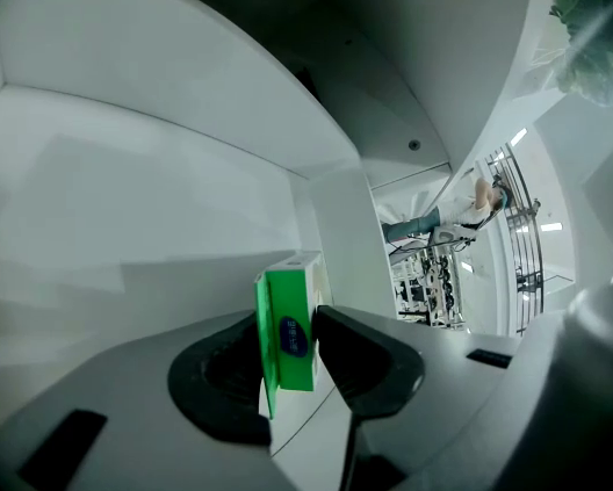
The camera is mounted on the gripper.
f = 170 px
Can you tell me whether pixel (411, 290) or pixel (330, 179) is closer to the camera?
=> pixel (330, 179)
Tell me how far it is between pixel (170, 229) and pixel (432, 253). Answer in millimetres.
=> around 4435 mm
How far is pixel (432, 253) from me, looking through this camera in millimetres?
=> around 3485 mm
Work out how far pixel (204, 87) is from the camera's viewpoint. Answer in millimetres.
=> around 65 mm
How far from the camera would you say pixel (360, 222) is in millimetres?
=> around 209 mm
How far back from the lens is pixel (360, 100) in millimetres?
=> around 217 mm
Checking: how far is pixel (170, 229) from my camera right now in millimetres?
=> around 87 mm
